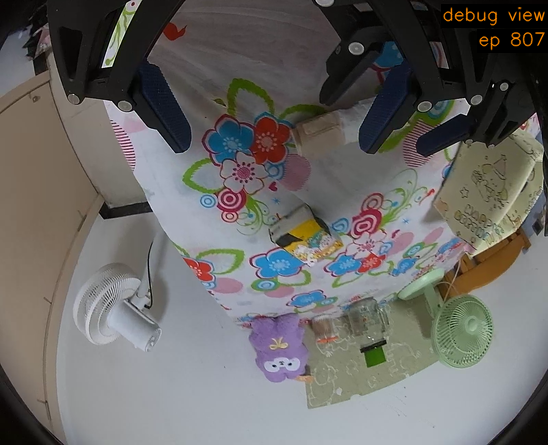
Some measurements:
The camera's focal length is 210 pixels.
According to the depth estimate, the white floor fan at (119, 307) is 430 millimeters from the camera.
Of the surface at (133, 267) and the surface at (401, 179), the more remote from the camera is the surface at (133, 267).
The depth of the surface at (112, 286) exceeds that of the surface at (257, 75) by 289 millimeters.
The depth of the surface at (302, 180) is 189 millimeters.
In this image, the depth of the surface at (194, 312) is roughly 622 millimeters.
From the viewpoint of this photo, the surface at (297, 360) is 436 millimeters away.
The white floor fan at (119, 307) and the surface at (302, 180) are 609 millimeters apart.
